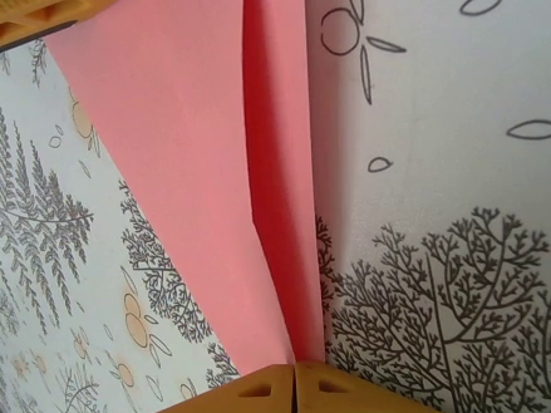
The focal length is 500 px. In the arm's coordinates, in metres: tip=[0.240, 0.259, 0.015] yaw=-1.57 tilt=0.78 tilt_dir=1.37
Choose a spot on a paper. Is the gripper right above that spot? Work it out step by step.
Paper: pixel (275, 57)
Spot straight below the gripper: (303, 382)
Error right in the picture ≈ -0.002 m
Error up in the picture ≈ 0.060 m
Picture right, in the arm's axes = (cos(yaw), sin(yaw)) = (cos(-1.57), sin(-1.57)) = (0.001, -1.000)
Picture up, in the arm's axes = (-sin(yaw), cos(yaw)) = (1.000, 0.001)
Move = error right * picture right + error up * picture up = -0.002 * (0.001, -1.000) + 0.060 * (1.000, 0.001) = (0.060, 0.002) m
Target = tip + move = (0.240, 0.259) + (0.060, 0.002) = (0.300, 0.261) m
Distance to move = sqrt(0.060^2 + 0.002^2) = 0.060 m
Lined up (within 0.02 m)? 0.060 >= 0.02, so no
